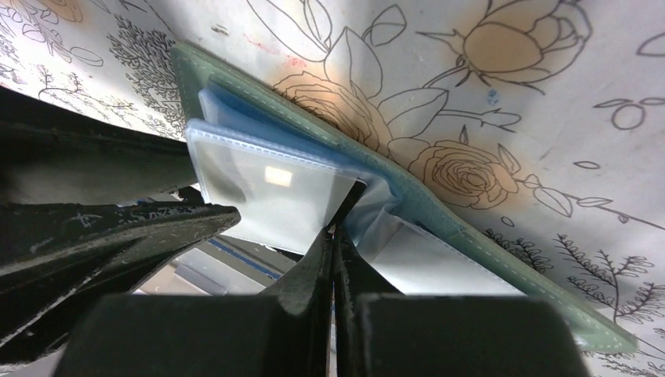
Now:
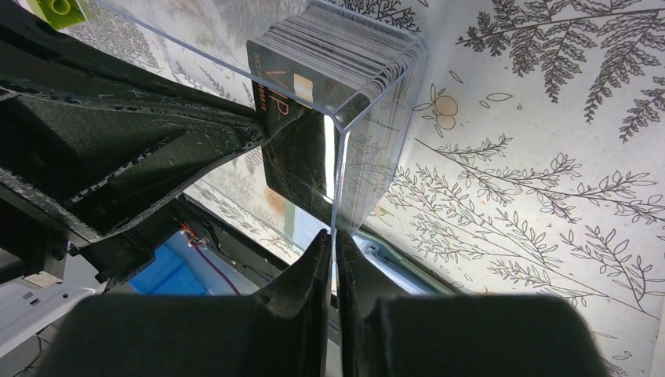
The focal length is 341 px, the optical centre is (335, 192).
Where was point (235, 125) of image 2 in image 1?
moved
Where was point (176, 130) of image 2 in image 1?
moved
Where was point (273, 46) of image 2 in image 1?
moved
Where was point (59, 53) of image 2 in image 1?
moved
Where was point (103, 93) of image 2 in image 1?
moved
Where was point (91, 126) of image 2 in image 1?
moved
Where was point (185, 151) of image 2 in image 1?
moved
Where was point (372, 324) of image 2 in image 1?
on the gripper
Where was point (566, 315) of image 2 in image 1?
on the gripper
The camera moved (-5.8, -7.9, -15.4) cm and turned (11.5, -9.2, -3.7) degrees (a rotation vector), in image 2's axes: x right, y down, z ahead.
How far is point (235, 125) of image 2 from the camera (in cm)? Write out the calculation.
Match in image 1: it moved, so can't triangulate
Depth by eye ≈ 14.1 cm
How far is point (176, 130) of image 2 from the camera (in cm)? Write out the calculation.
Match in image 1: it moved, so can't triangulate
Depth by eye ≈ 13.1 cm
